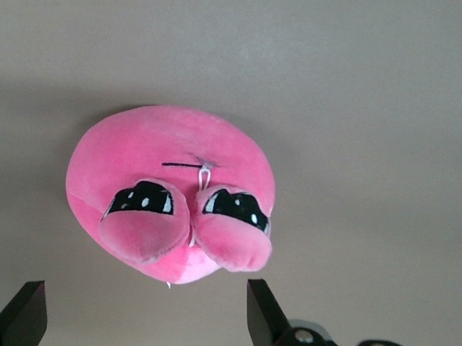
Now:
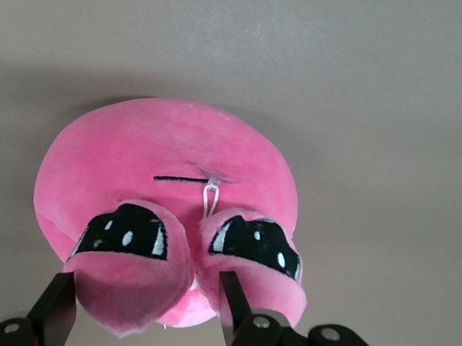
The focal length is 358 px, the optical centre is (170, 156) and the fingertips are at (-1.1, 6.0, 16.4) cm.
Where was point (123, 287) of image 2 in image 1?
[143, 231]
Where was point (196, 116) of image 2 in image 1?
[194, 119]
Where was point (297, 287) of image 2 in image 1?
[266, 237]
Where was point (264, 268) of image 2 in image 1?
[241, 222]
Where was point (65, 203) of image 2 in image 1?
[94, 184]
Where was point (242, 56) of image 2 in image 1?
[231, 72]
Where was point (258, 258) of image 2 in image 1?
[237, 216]
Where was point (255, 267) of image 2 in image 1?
[235, 221]
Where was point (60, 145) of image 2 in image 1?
[88, 141]
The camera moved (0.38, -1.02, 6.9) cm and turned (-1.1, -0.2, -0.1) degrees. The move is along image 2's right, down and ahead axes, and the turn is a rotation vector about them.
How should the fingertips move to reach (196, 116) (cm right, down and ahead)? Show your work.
In image 1: (194, 119)
Lens distortion: small
Corrected for the turn = (194, 119) rotated by (1.1, 0.2, 0.1) degrees = (195, 112)
Disparity in y = 112 - 116 = -4 px, too small to triangulate
Estimated depth ≈ 22.7 cm
Right of the camera = (x - centre x) × depth / focal length = (196 - 170) × 22.7 / 358 = 1.6 cm
Down from the camera = (y - centre y) × depth / focal length = (116 - 156) × 22.7 / 358 = -2.5 cm
From the fingertips = (right, down, depth) - fingertips = (1.6, -2.5, 22.7) - (-1.1, 6.0, 16.4) = (2.7, -8.5, 6.3) cm
Between the fingers? no
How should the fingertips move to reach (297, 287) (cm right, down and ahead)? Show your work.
In image 1: (266, 237)
Lens distortion: small
Corrected for the turn = (266, 237) rotated by (1.1, 0.2, 0.1) degrees = (267, 230)
Disparity in y = 230 - 287 = -57 px
Pixels from centre = 230 - 156 = 74 px
Depth = (focal length × move down - pixels from centre × move ahead) / disparity = (358 × (-1.02) - 74 × 6.9) / (-57) = (-365.16 - 510.6) / (-57) = -875.76 / (-57) = 15.4 cm
Right of the camera = (x - centre x) × depth / focal length = (297 - 170) × 15.4 / 358 = 5.5 cm
Down from the camera = (y - centre y) × depth / focal length = (287 - 156) × 15.4 / 358 = 5.6 cm
From the fingertips = (right, down, depth) - fingertips = (5.5, 5.6, 15.4) - (-1.1, 6.0, 16.4) = (6.6, -0.4, -1.0) cm
Between the fingers? no
